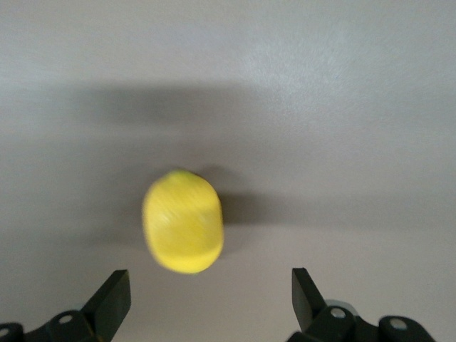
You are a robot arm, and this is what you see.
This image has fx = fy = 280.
* **fingertips to the lemon:** 0.05 metres.
